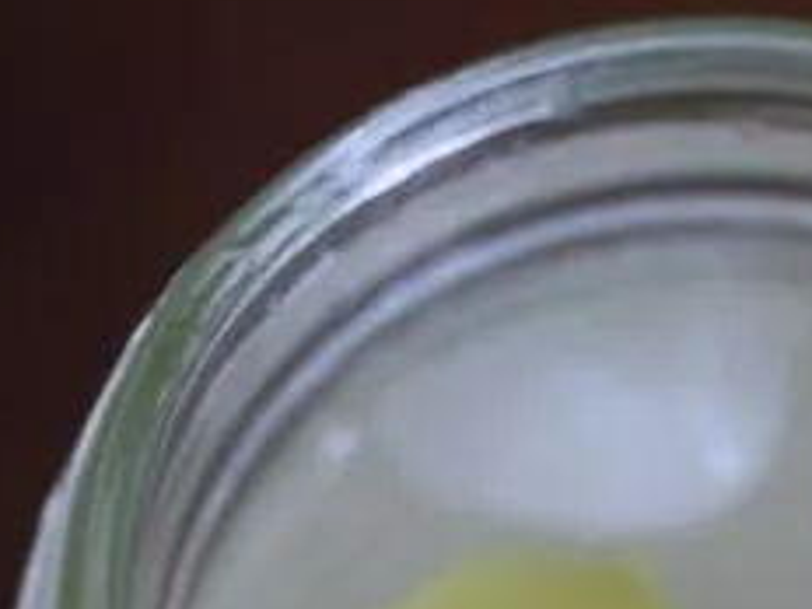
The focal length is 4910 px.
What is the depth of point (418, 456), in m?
0.344
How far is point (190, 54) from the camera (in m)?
0.414
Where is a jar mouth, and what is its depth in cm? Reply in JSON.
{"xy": [127, 600], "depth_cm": 29.3}
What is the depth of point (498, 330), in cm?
34.5
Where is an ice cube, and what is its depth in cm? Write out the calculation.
Location: (600, 411)
Endpoints: (383, 442), (792, 383)
Apparent size = sqrt((792 - 383)^2 + (442 - 383)^2) = 413 px
Physical size: about 3.0 cm
Depth = focal length * physical size / apparent size = 4910 * 3.0 / 413 = 35.7 cm
